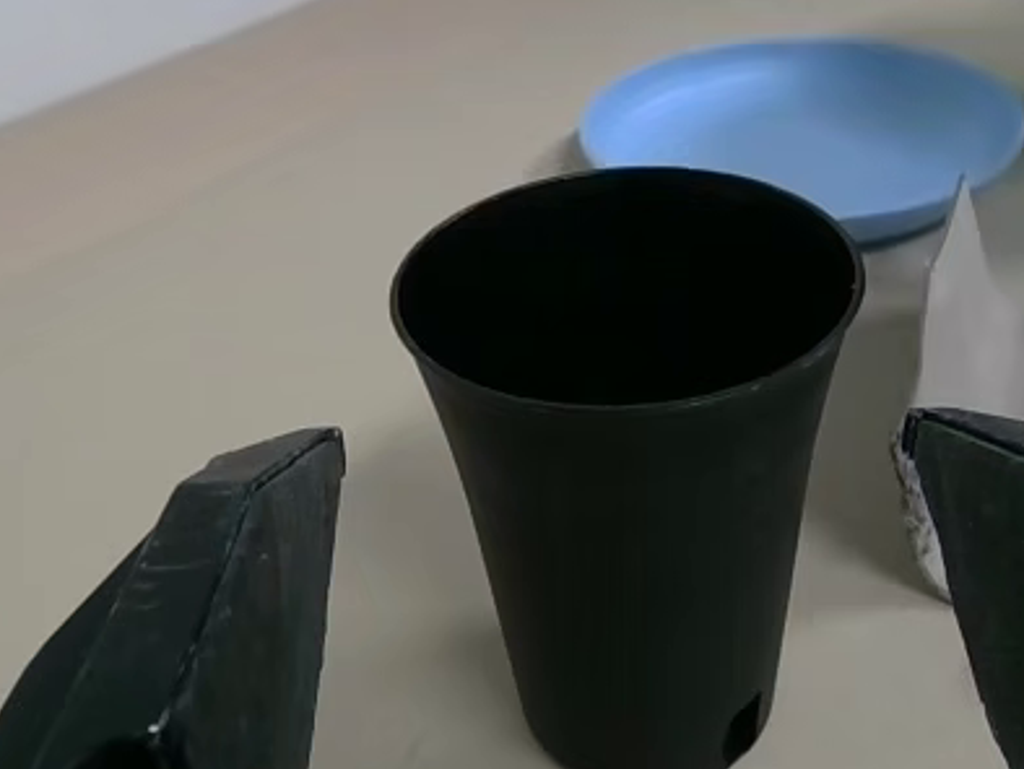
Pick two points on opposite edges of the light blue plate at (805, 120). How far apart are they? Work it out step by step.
Physical size ~ 17.0 cm
Endpoints: (638, 72), (997, 176)
Size in pixels = sqrt((997 - 638)**2 + (176 - 72)**2) = 374 px
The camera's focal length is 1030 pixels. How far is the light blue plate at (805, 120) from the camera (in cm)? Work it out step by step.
Distance from the camera = focal length * physical size / size in pixels = 1030 * 17.0 / 374 = 46.8 cm
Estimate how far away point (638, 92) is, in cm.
48.8
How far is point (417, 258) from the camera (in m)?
0.189
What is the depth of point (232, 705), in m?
0.069
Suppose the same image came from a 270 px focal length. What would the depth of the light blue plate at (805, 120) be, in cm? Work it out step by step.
Distance from the camera = focal length * physical size / size in pixels = 270 * 17.0 / 374 = 12.3 cm
